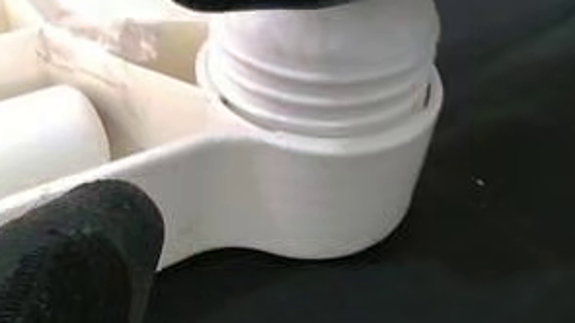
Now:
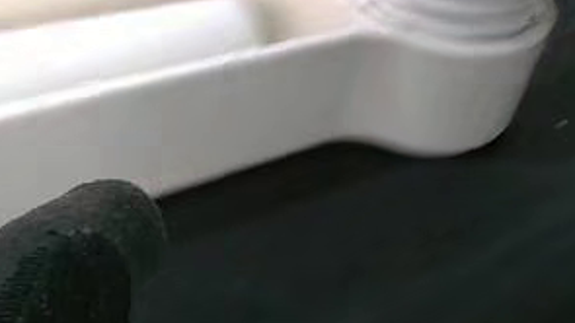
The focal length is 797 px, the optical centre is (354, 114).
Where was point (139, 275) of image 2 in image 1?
on the gripper
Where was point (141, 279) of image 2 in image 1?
on the gripper
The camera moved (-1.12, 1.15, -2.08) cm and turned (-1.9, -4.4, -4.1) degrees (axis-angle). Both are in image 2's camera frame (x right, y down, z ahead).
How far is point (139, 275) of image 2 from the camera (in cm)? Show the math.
Match in image 1: it moves with the camera, so can't triangulate
Depth ~ 8.5 cm
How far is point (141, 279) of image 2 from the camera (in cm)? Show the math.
Match in image 1: it moves with the camera, so can't triangulate
Depth ~ 8.6 cm
